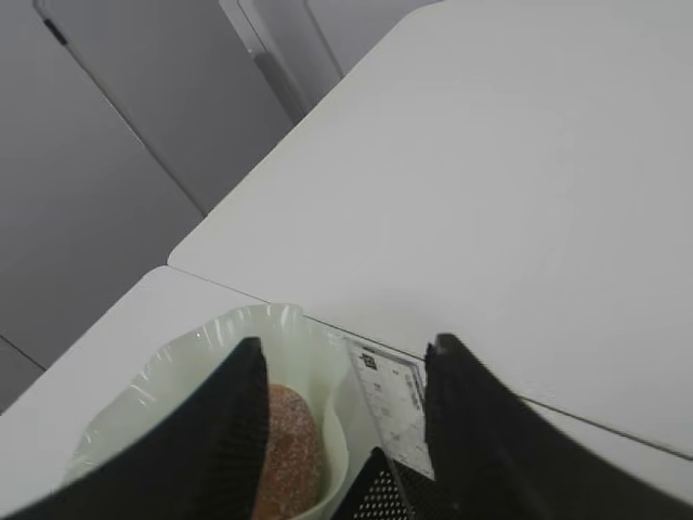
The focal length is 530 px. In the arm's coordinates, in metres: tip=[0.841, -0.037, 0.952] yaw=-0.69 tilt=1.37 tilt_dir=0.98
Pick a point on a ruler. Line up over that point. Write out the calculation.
Ruler: at (392, 403)
Spot straight below the gripper: below the picture
Gap right in the picture ≈ -0.007 m
Gap up in the picture ≈ 0.019 m
Picture right, in the arm's axes = (cos(yaw), sin(yaw)) = (cos(-0.69), sin(-0.69)) = (0.771, -0.637)
Picture up, in the arm's axes = (-sin(yaw), cos(yaw)) = (0.637, 0.771)
Move = gap right × picture right + gap up × picture up = -0.007 × (0.771, -0.637) + 0.019 × (0.637, 0.771) = (0.007, 0.019) m
New position = tip + move = (0.841, -0.037) + (0.007, 0.019) = (0.848, -0.018) m
Length of the move = √(0.007² + 0.019²) = 0.02025 m
Lined up before the move (within 0.02 m)? 0.02025 ≥ 0.02, so no
